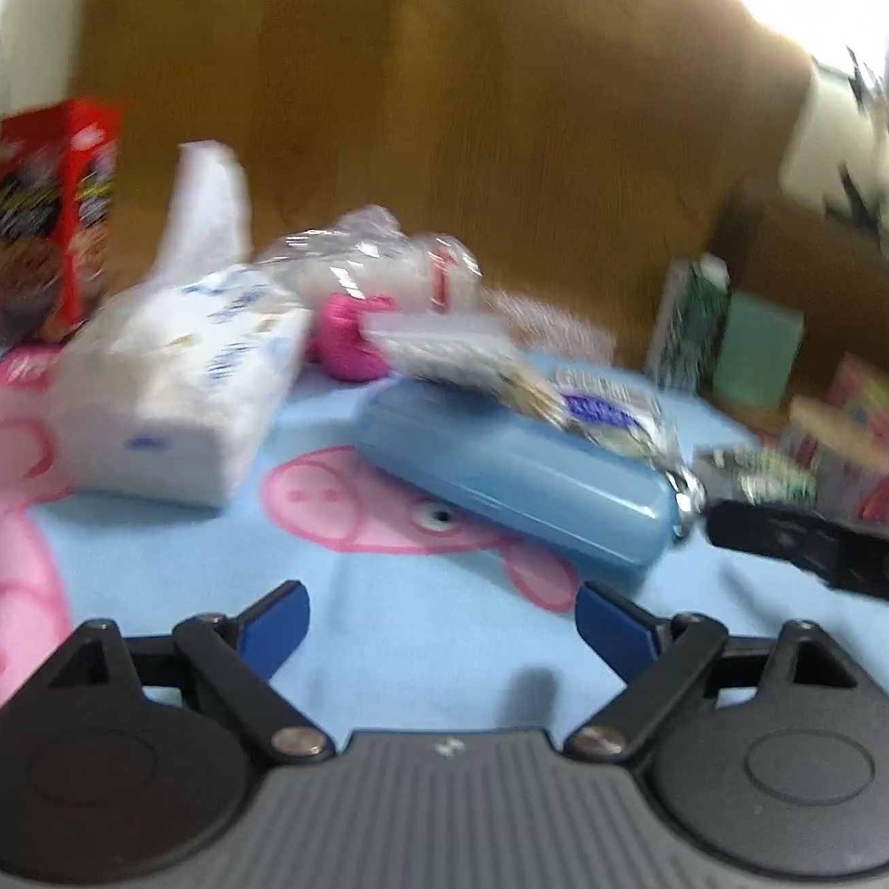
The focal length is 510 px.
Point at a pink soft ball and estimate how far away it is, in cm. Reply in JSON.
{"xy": [348, 336], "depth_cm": 28.6}
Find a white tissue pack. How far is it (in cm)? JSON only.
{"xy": [177, 390], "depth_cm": 16.9}
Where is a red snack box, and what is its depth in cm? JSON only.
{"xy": [54, 219], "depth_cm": 24.5}
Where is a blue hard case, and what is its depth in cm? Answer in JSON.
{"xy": [519, 472], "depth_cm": 20.0}
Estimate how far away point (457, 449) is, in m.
0.20
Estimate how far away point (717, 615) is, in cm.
19.4
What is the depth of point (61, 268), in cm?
26.7
